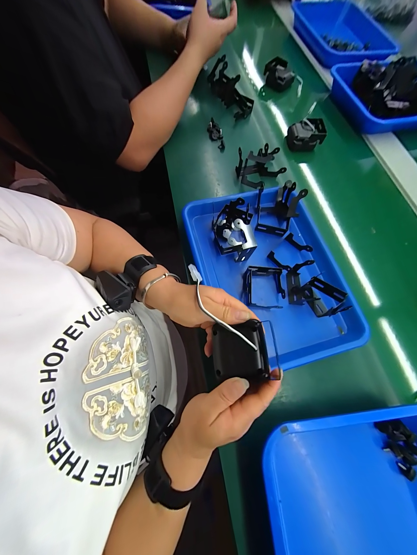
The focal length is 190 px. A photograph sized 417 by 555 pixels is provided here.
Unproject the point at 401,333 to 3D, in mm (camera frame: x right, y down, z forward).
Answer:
(603, 177, 590)

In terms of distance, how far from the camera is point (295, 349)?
1.019 feet

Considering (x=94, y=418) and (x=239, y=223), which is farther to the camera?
(x=239, y=223)

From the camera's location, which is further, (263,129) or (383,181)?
(383,181)

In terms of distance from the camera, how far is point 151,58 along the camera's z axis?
65.8cm

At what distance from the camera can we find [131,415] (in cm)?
21.1

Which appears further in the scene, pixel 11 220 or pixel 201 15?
pixel 201 15

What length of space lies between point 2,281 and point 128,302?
12.0cm

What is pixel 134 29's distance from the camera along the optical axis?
65.3 centimetres

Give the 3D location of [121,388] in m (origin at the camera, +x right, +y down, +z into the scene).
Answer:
(-0.099, 0.127, 0.216)

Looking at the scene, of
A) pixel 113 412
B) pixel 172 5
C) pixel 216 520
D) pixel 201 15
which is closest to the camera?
pixel 113 412

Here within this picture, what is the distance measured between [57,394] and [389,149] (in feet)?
2.831

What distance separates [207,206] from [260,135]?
28.4 centimetres

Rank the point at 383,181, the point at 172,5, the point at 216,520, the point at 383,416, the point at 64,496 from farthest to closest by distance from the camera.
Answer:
the point at 216,520, the point at 172,5, the point at 383,181, the point at 383,416, the point at 64,496

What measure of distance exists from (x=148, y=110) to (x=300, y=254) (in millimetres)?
422

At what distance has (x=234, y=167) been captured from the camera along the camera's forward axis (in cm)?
45.3

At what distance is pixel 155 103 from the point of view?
388mm

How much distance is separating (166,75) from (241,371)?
0.594 meters

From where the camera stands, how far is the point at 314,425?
242mm

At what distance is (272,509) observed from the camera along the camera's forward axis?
0.208 metres

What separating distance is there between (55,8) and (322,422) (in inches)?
29.50

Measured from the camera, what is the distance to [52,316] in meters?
0.173

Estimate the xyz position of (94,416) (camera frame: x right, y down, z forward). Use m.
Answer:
(-0.113, 0.138, 0.187)
